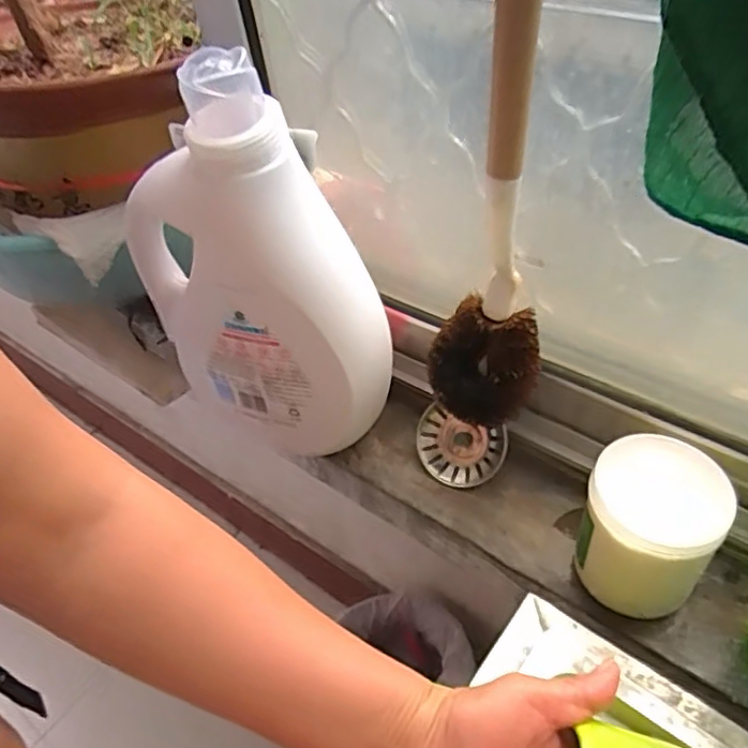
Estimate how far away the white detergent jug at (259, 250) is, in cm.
47.1
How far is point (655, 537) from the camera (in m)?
0.398
